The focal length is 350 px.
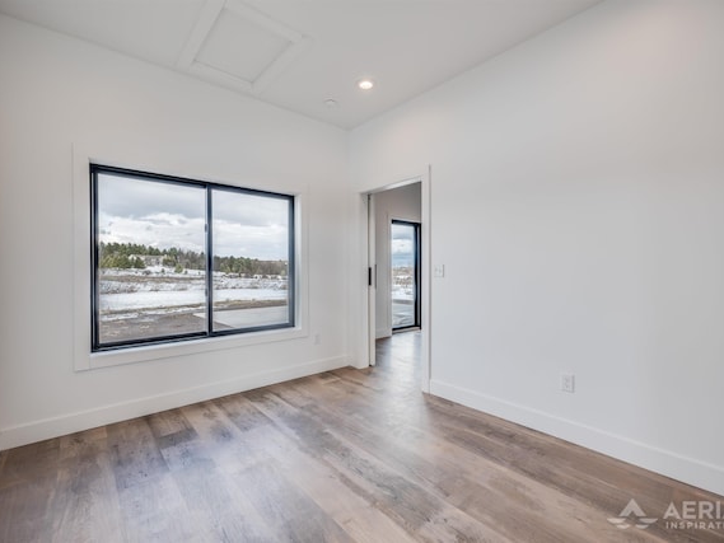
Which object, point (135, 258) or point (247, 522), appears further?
point (135, 258)

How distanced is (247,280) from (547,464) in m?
3.07

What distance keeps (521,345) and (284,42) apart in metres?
3.00

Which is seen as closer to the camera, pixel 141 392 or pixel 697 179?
pixel 697 179

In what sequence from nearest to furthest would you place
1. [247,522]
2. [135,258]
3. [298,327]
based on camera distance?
[247,522], [135,258], [298,327]

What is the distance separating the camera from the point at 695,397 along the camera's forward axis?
1940 millimetres

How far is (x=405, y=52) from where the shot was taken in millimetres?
2771

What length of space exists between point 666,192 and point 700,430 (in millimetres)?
1359

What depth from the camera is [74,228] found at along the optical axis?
2.59 meters

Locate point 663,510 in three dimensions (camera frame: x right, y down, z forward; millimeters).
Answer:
(1527, 1211, 1746)

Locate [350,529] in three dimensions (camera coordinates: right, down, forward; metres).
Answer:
(-0.05, 1.22, 1.63)

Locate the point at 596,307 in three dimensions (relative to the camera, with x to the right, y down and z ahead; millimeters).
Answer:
(1569, 239, 2312)

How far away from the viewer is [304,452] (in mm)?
2329

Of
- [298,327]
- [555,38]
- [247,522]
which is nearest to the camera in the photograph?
[247,522]

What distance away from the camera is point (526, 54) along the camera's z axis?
2649 mm

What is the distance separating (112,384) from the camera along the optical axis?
2.76m

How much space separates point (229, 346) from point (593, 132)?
348 centimetres

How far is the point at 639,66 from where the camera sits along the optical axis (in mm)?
2111

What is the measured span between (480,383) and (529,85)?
2.42 meters

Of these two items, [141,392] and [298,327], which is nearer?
[141,392]

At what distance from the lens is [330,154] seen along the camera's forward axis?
418cm

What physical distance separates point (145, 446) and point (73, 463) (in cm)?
39

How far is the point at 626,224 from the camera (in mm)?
2175
